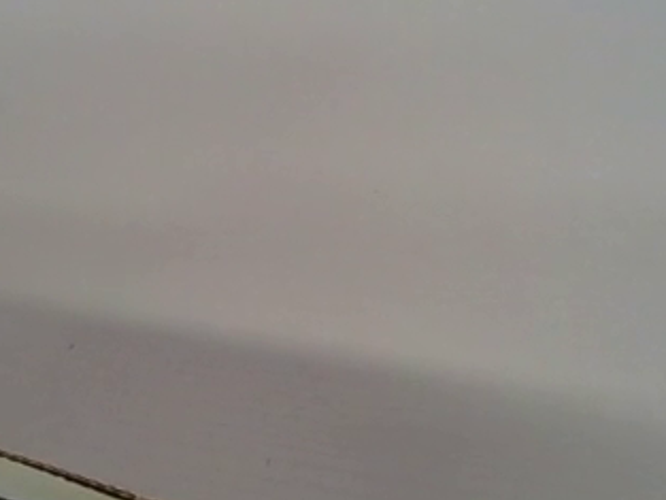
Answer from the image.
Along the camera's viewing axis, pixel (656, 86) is 295 mm out.
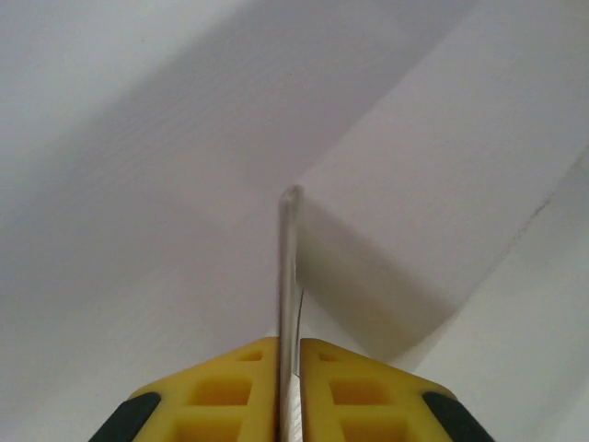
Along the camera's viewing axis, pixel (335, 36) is 213 mm out.
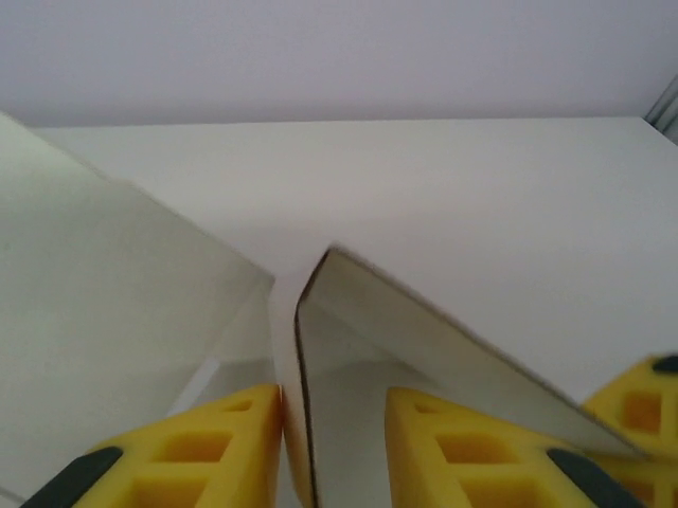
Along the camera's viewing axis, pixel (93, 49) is 446 mm out.
